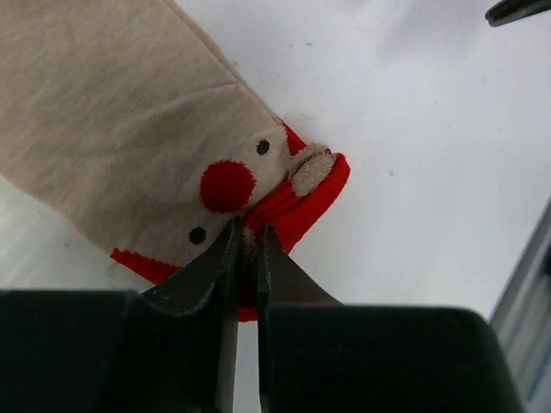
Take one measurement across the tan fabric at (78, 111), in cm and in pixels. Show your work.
Real span ≈ 8.1 cm
Endpoints: (11, 179), (179, 11)
Apparent span = √((179 − 11)² + (179 − 11)²) = 238 px
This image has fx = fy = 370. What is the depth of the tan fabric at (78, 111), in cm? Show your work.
Depth = focal length × real span / apparent span = 370 × 8.1 / 238 = 12.6 cm
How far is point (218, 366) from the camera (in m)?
0.065
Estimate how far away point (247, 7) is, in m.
0.157
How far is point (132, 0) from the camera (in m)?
0.128
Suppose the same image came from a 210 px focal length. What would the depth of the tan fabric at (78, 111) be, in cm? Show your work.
Depth = focal length × real span / apparent span = 210 × 8.1 / 238 = 7.1 cm
